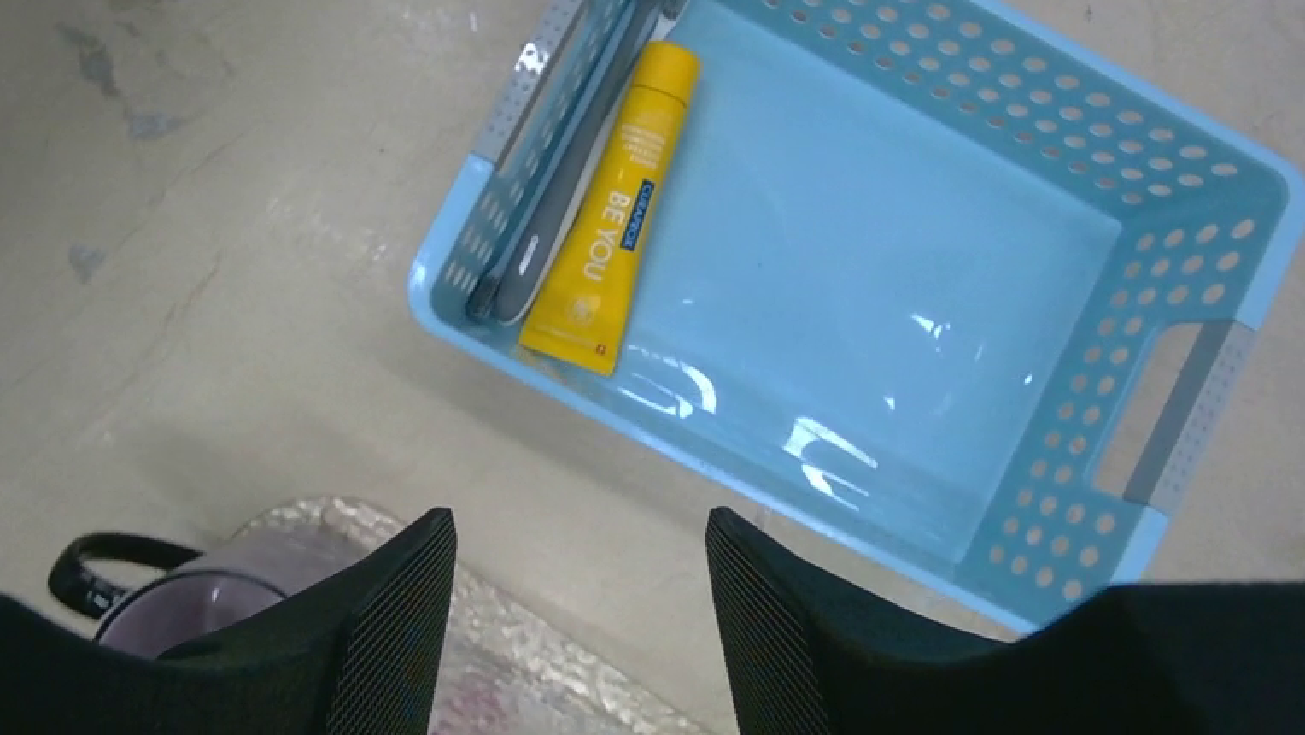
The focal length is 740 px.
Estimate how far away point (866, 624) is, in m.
0.08
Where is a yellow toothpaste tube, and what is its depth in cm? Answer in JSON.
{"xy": [573, 332], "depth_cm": 33.5}
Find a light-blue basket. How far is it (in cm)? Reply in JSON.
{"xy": [955, 212], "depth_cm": 36.0}
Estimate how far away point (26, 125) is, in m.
0.34
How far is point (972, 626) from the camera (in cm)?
36.0
